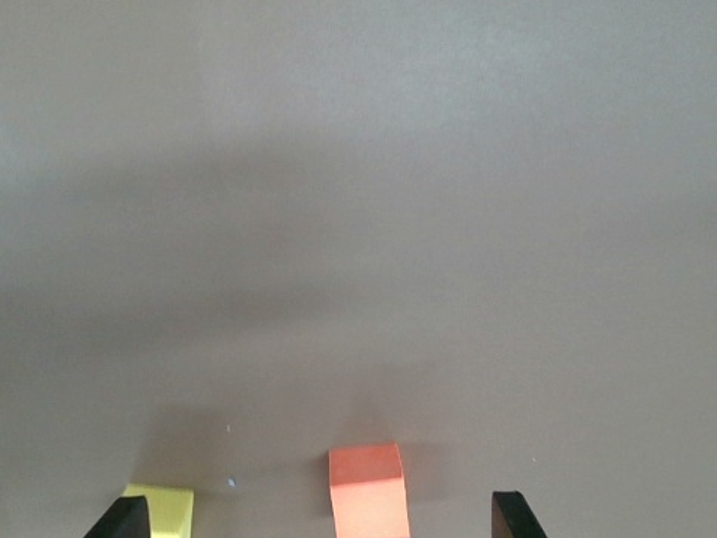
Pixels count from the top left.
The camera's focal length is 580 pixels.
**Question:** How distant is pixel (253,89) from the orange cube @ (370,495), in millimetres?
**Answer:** 336 millimetres

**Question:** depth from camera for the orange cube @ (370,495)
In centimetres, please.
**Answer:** 47.4 centimetres

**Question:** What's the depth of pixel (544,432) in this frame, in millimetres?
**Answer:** 533 millimetres

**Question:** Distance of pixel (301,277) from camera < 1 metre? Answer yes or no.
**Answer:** yes

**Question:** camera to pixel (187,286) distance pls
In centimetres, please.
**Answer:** 47.9 centimetres

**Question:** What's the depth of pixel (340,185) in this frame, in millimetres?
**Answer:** 465 millimetres

